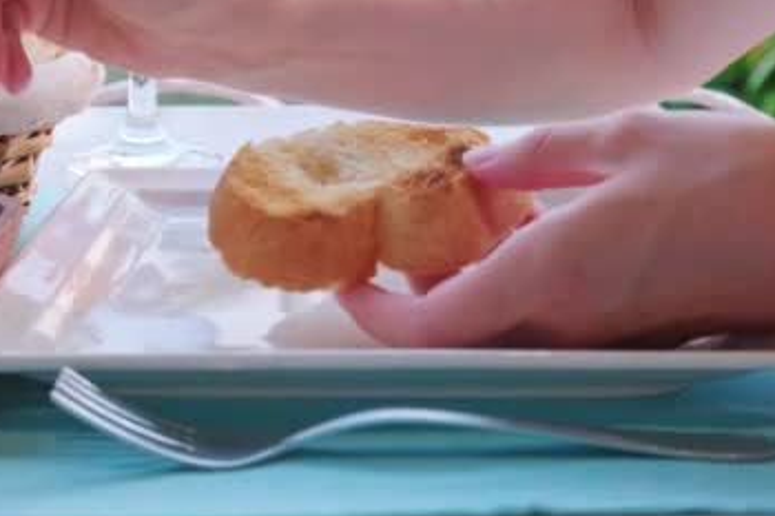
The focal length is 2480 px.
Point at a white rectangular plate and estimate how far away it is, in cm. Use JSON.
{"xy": [260, 337], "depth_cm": 73.5}
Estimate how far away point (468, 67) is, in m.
0.898
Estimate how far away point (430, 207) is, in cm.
73.3
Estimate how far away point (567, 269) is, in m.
0.687
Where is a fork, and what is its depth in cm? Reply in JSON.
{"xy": [291, 441], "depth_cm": 65.3}
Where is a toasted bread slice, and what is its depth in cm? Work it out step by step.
Pixel: (357, 204)
Edge pixels: (209, 218), (528, 193)
Size in the image = √((528 − 209)² + (218 − 193)²) = 320 px
True size ≈ 9.6 cm
Depth = focal length × true size / size in the image = 2480 × 9.6 / 320 = 74.4 cm
